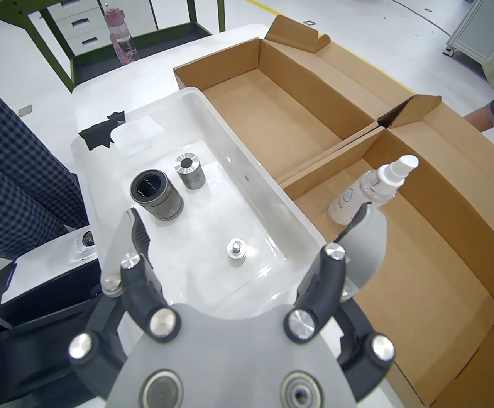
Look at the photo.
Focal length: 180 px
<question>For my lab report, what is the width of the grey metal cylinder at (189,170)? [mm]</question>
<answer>35 mm</answer>
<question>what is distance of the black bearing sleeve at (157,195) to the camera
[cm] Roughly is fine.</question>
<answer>23 cm</answer>
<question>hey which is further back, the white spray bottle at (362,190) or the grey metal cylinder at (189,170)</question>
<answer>the grey metal cylinder</answer>
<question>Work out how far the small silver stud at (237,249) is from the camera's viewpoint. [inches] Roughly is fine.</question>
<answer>9 in</answer>
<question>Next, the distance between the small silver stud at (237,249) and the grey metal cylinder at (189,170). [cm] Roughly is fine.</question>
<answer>13 cm</answer>
